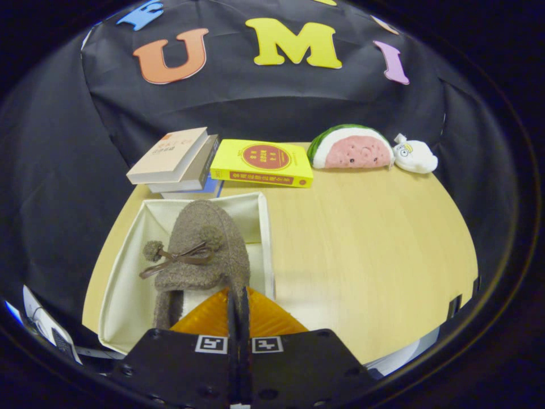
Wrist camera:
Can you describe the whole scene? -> A gripper reaches over a light wooden table, where a fuzzy brown slipper-like item with pom-poms sits in an open cream box. Behind it are a stack of books, a yellow book, a watermelon slice plush and a small white plush toy. A black cloth with colorful letters hangs in the background.
Where along the depth axis is point (280,333), counting from the camera? -> About 0.075 m from the camera.
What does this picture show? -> It shows a fisheye view from a gripper over a table holding an open box with a fuzzy brown item in it, some books and plush toys.
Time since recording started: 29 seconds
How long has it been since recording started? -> It has been 29 seconds since recording started.
Out of point (104,127) and the open white storage box located at (128,272), which is closer in? -> The nearer one is the open white storage box located at (128,272).
What's the camera's distance to the watermelon plush located at (352,148)? -> 0.477 m.
Depth of the yellow book located at (263,162) from the viewer? -> Looks like 0.475 m.
